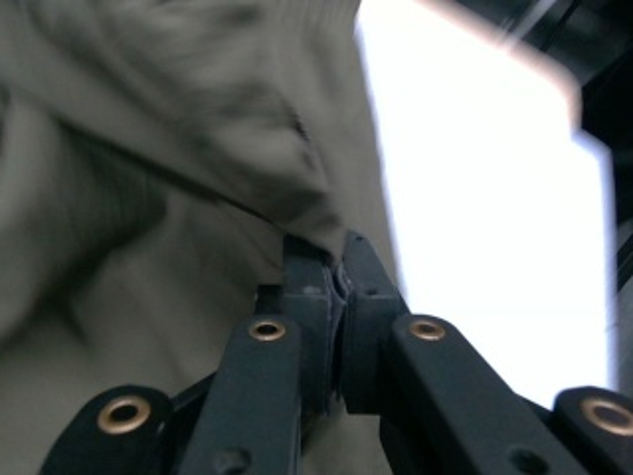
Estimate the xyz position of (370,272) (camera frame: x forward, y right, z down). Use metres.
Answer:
(0.091, 0.011, 0.007)

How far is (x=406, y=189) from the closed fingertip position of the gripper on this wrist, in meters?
0.127

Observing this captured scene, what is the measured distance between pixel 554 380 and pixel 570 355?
19 mm

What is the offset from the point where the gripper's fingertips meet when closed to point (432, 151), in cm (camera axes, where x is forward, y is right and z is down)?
(13.4, 6.4, -5.7)

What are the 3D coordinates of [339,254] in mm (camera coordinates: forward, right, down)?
(104, 5, 4)

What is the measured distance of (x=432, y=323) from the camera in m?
0.076

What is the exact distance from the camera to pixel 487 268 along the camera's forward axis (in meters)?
0.221

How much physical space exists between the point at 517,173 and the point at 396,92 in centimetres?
8.7

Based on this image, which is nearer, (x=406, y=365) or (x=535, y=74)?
(x=406, y=365)

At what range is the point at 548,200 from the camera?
262mm

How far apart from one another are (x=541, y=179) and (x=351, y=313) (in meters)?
0.231

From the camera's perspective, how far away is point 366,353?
0.273ft

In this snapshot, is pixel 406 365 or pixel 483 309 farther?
pixel 483 309

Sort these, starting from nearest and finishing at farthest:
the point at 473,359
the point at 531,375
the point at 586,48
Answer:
1. the point at 473,359
2. the point at 531,375
3. the point at 586,48

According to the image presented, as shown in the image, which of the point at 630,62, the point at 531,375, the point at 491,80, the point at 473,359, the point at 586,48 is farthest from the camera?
the point at 586,48

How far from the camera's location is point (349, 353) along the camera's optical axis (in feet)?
0.276

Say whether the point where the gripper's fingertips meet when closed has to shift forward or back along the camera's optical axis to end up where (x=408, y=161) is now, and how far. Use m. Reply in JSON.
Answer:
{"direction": "forward", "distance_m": 0.124}

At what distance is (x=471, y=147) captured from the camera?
0.857 ft

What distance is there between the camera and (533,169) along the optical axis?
271 mm

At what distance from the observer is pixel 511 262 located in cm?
22.9

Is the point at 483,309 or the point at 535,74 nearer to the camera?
the point at 483,309

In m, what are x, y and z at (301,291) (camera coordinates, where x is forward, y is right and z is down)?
(0.083, -0.003, 0.010)

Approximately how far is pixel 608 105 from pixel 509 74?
3.357 ft

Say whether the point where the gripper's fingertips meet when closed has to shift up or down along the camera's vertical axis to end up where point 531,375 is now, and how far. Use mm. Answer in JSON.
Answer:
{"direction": "down", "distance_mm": 54}

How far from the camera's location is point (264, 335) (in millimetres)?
71

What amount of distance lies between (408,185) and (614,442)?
0.182 m

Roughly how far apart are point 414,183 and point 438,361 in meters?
0.174
